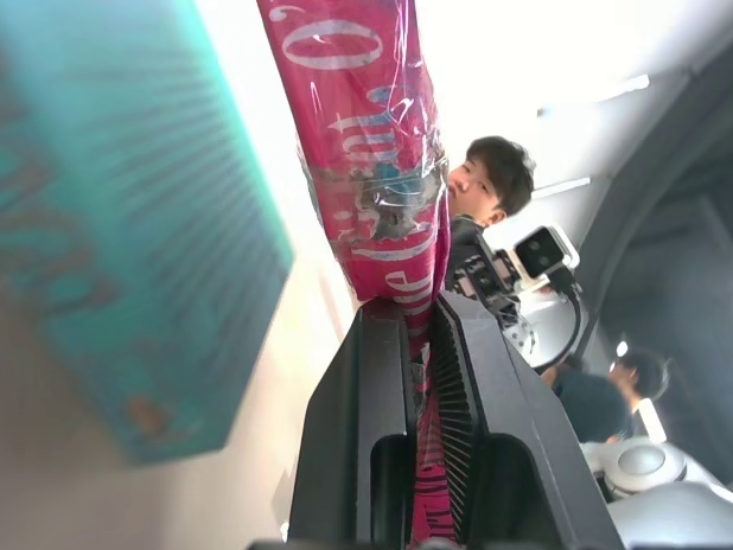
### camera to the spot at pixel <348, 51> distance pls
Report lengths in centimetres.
Around 6.2 cm.

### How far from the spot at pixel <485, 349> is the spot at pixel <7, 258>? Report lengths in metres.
Around 0.095 m.

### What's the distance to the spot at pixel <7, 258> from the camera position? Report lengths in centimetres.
Around 9.4 cm.

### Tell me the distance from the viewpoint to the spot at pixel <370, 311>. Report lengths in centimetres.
Around 8.0 cm.

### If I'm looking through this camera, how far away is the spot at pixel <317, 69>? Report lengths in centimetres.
Around 6.3 cm.

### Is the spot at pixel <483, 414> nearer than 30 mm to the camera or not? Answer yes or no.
No.

